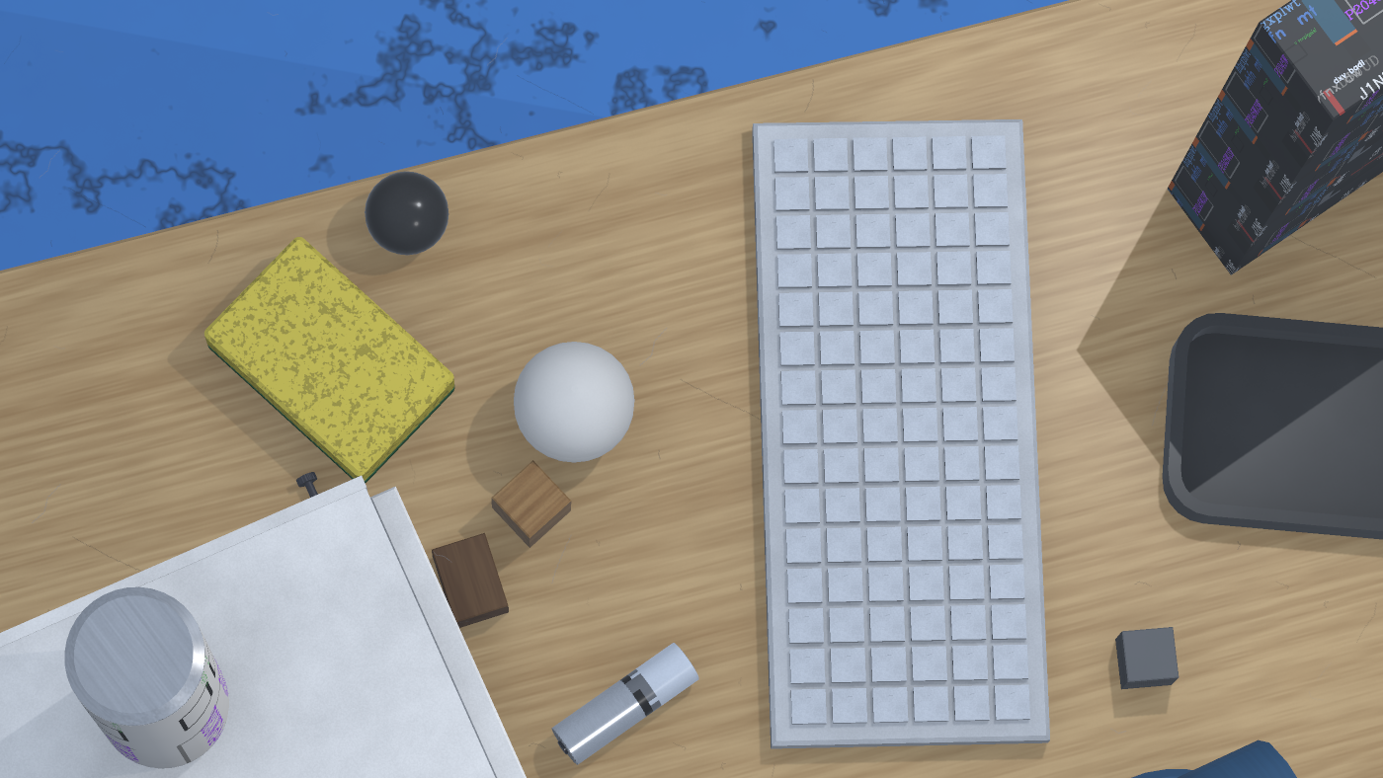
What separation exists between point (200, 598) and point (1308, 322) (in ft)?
1.889

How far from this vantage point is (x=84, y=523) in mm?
1962

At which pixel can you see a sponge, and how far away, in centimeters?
(330, 359), 195.8 centimeters

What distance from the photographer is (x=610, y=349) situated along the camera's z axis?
1.989 metres

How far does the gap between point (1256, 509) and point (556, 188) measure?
0.367 meters

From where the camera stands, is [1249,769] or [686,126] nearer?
[1249,769]

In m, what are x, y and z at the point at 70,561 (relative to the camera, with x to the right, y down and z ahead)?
(-0.291, 0.081, 1.958)

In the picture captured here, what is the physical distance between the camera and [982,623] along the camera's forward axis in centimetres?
195.0

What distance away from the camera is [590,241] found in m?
2.001

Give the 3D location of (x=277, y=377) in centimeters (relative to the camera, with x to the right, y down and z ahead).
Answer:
(-19.4, -0.5, 195.5)

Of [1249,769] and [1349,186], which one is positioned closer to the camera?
[1249,769]

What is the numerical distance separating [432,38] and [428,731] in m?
1.224

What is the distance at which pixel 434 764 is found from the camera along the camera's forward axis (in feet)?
5.593

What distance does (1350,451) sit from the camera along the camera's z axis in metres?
1.988

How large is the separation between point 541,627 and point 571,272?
0.173 m

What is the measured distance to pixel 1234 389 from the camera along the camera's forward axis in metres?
1.993

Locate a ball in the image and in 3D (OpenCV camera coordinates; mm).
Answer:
(406, 212), at (-134, -83, 1960)

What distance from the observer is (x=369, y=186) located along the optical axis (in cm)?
200.3
